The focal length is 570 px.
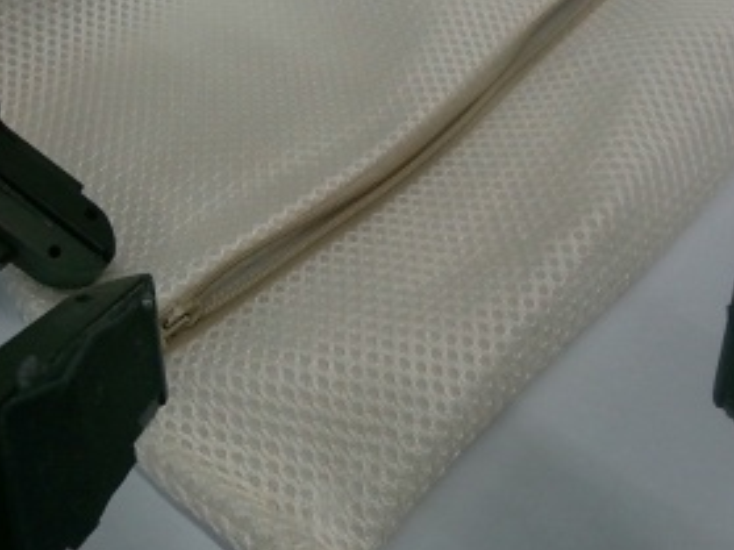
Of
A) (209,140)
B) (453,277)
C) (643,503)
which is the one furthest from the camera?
(209,140)

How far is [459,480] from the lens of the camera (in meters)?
0.125

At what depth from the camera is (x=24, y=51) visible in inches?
7.61

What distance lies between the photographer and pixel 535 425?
0.432 feet

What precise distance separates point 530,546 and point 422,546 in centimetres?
2.3

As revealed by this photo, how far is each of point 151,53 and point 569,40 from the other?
0.469 feet

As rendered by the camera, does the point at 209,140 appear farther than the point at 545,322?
Yes

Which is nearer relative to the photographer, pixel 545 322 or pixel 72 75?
pixel 545 322

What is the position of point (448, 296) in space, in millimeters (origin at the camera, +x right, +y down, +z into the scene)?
(21, 5, 143)

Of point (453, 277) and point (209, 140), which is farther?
point (209, 140)

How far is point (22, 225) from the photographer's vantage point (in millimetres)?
135

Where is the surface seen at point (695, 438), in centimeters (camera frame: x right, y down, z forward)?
(7.6, 3.8, 12.9)

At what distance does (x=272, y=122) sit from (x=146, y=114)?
0.042 m

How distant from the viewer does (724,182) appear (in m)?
0.166

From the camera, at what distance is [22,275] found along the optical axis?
15.4cm

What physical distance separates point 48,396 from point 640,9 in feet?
0.678

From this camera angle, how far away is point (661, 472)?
12.6cm

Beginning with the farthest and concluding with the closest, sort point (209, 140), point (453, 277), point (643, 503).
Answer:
point (209, 140) → point (453, 277) → point (643, 503)

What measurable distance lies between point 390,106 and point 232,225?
2.46 inches

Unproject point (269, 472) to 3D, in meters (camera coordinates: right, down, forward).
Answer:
(-0.021, 0.043, 0.125)

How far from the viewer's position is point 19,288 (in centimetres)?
15.3

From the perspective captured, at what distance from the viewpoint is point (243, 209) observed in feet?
0.524

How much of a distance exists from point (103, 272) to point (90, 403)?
0.092 m
